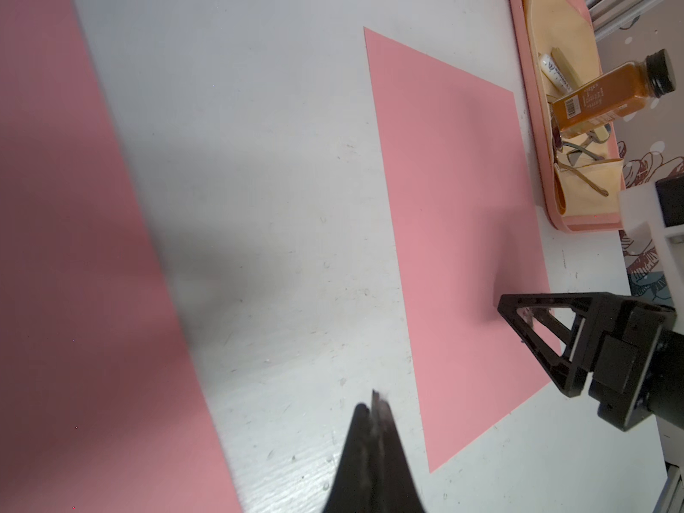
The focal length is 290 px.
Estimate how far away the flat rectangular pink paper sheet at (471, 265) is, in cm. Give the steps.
Real span ~ 29.5 cm
Edge pixels: (442, 62), (495, 424)
Apparent span = sqrt((495 - 442)**2 + (424 - 62)**2) = 366 px
Distance = focal length * real span / apparent span = 290 * 29.5 / 366 = 23.4 cm
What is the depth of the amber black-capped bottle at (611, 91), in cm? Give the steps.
Real span ~ 5.1 cm
Edge pixels: (603, 74), (623, 117)
Apparent span = sqrt((623 - 603)**2 + (117 - 74)**2) = 47 px
Distance = focal length * real span / apparent span = 290 * 5.1 / 47 = 31.5 cm
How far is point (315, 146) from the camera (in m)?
0.175
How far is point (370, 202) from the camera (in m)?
0.193
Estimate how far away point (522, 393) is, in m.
0.260
